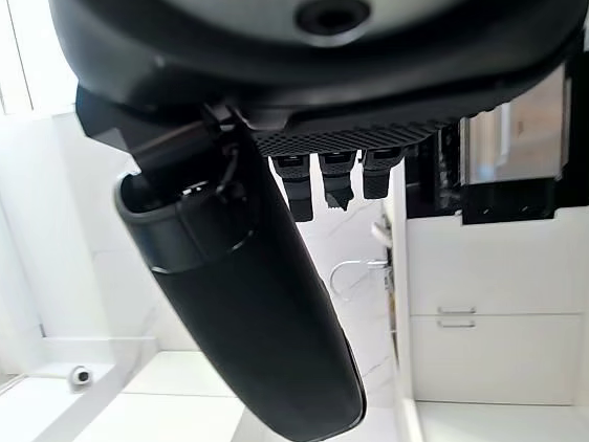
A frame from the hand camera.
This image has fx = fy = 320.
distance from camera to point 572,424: 1.08 meters
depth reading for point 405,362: 1.24 meters
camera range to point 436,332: 1.21 meters
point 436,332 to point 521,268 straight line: 0.37 meters
